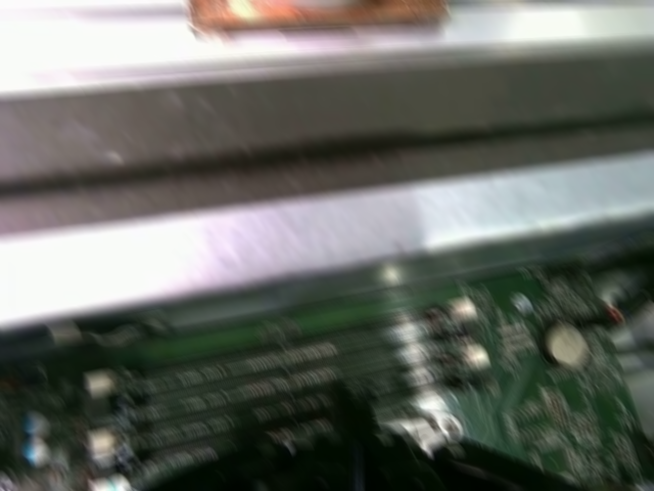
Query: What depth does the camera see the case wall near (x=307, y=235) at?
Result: Approx. 3.5 cm.
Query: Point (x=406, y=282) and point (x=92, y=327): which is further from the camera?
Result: Point (x=406, y=282).
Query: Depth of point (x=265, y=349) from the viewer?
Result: Approx. 17.5 cm.
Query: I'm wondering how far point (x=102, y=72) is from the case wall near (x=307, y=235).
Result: Approx. 23.0 cm.
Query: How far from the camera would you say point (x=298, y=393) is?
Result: Approx. 17.3 cm.
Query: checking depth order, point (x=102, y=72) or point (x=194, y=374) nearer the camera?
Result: Point (x=194, y=374).
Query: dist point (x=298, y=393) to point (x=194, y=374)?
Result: Approx. 4.4 cm.
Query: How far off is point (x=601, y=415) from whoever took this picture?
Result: Approx. 19.4 cm.
